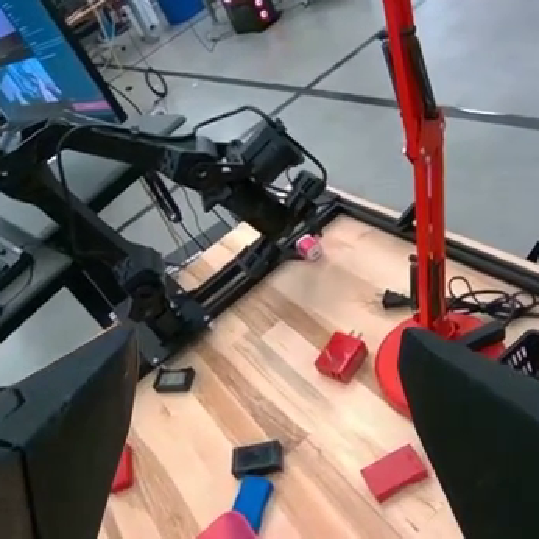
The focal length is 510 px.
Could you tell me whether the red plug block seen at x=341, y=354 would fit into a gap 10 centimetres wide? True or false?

true

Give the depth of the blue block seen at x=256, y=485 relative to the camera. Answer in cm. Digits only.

58.9

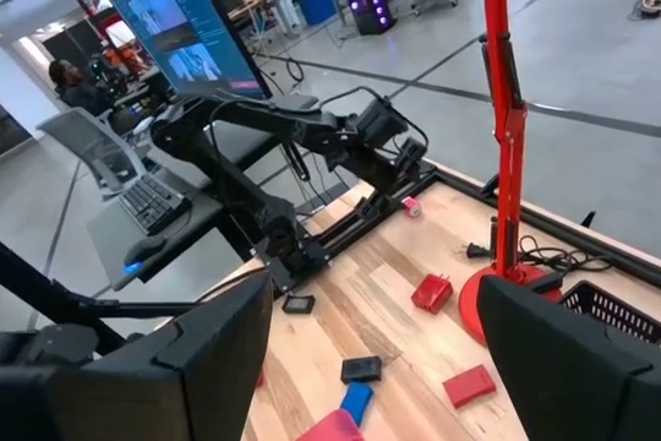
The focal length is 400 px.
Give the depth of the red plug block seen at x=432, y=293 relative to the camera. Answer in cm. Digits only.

65.5

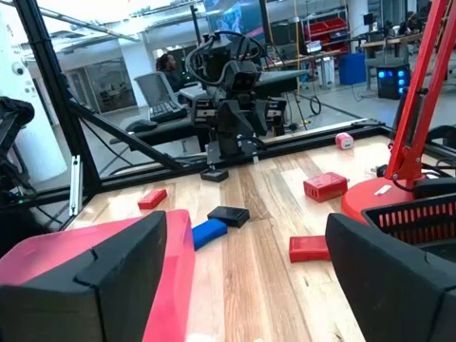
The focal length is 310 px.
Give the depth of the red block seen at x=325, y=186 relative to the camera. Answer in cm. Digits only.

49.9

